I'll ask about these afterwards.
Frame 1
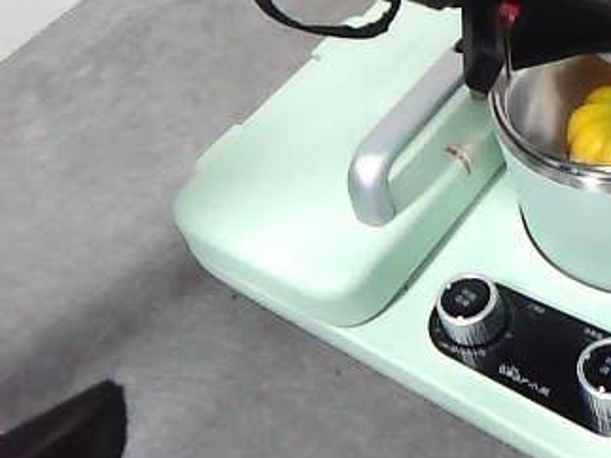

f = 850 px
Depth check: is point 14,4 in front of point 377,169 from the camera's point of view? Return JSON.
{"answer": false}

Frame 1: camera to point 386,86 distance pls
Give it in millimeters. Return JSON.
{"answer_mm": 550}

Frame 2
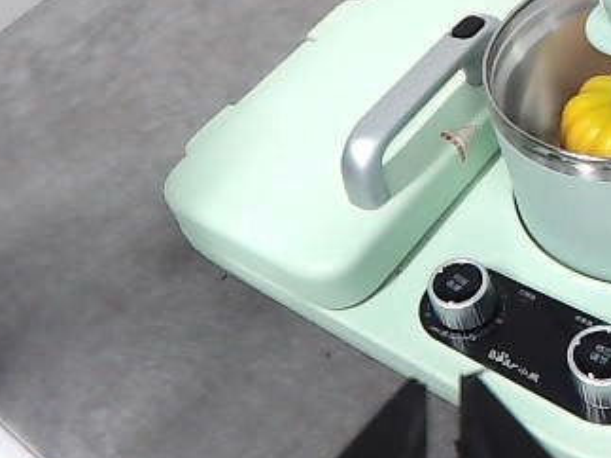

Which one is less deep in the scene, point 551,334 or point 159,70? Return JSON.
{"answer": "point 551,334"}

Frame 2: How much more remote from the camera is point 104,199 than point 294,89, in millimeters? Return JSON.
{"answer_mm": 140}

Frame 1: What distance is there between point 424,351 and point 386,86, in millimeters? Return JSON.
{"answer_mm": 188}

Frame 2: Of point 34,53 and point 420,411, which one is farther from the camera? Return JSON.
{"answer": "point 34,53"}

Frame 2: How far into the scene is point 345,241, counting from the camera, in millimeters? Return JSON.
{"answer_mm": 463}

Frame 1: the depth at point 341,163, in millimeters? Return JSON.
{"answer_mm": 516}

